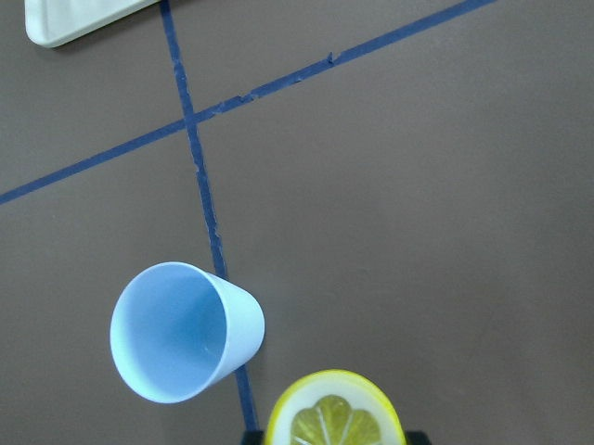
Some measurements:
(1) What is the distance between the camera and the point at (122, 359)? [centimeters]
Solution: It's about 25.2 centimeters away.
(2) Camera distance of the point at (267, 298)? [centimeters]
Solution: It's 32.0 centimeters away.
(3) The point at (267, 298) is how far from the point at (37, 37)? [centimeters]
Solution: That's roughly 36.0 centimeters.
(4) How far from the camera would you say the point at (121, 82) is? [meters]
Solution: Estimated at 0.400 meters.
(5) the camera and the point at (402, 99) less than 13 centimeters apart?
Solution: no
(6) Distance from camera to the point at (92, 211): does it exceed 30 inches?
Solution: no
